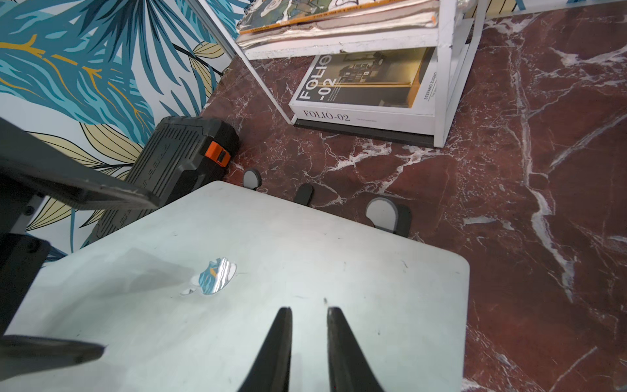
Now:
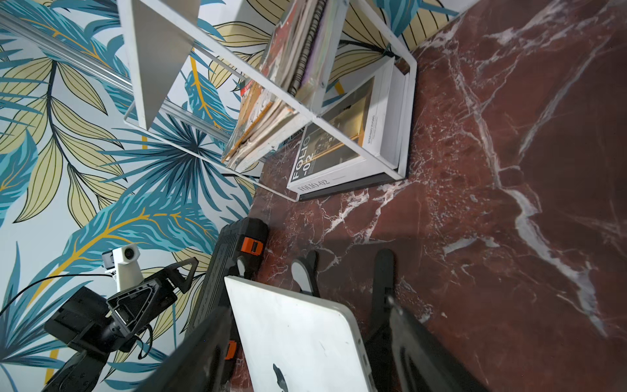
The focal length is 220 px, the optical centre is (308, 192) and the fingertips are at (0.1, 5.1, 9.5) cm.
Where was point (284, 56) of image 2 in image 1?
out of view
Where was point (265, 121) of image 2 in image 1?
[374, 13]
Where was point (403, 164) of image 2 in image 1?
[443, 135]
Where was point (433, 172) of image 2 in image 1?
[468, 153]
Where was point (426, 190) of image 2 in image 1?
[457, 166]
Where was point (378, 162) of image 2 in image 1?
[430, 123]
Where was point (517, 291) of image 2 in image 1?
[519, 265]
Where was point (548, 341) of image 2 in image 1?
[532, 299]
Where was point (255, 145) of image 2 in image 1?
[320, 35]
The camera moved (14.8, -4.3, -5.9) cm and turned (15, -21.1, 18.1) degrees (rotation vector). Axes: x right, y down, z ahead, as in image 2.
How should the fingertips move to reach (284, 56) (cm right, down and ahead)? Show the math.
Same point in image 1: out of view, so can't triangulate
Depth ≈ 23.9 cm
Right of the camera ≈ -2.6 cm
Down from the camera ≈ -13.8 cm
Offset = (right, down, depth) - fingertips = (-2.6, -13.8, 23.9) - (0.1, 5.1, 9.5) = (-2.7, -18.9, 14.4) cm
If I closed now, would that point be between the fingertips? no
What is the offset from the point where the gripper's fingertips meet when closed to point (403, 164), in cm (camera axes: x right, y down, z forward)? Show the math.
Same point in image 1: (443, 135)
Lens distortion: small
Without the rotation = (443, 135) rotated by (-15, 21.1, -18.1) degrees = (550, 120)
Parallax in x = 550 - 403 = 147 px
Pixels from centre = 550 - 308 = 242 px
Depth = (focal length · move right - pixels from centre · move ahead) / parallax = (220 · 14.8 - 242 · (-5.9)) / 147 = (3256 - (-1427.8)) / 147 = 4683.8 / 147 = 31.9 cm
Right of the camera ≈ 13.9 cm
Down from the camera ≈ -3.8 cm
Offset = (right, down, depth) - fingertips = (13.9, -3.8, 31.9) - (0.1, 5.1, 9.5) = (13.8, -8.9, 22.4) cm
If I closed now, would that point be between the fingertips? no
